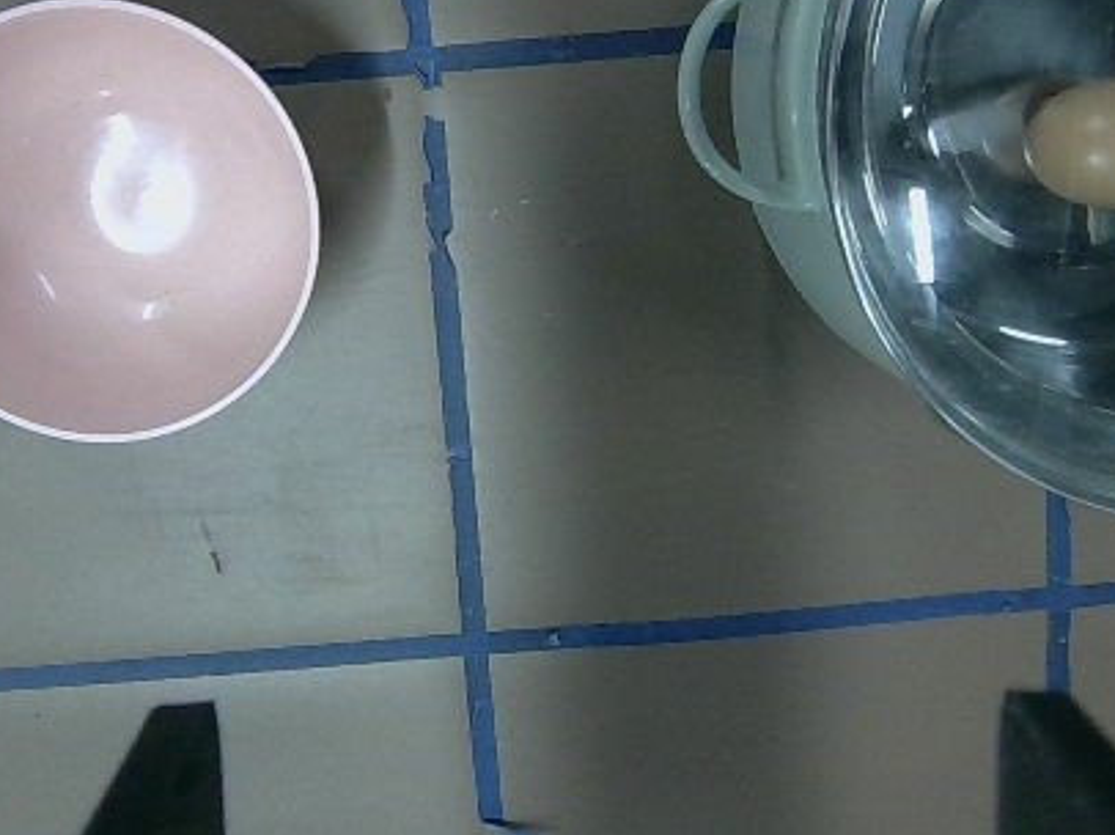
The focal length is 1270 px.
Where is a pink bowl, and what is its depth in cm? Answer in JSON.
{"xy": [94, 207], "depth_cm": 48.1}
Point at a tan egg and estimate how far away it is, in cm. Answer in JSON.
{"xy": [1113, 144], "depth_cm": 39.6}
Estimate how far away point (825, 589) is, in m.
0.52
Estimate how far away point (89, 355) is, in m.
0.47
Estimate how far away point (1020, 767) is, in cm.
14.0
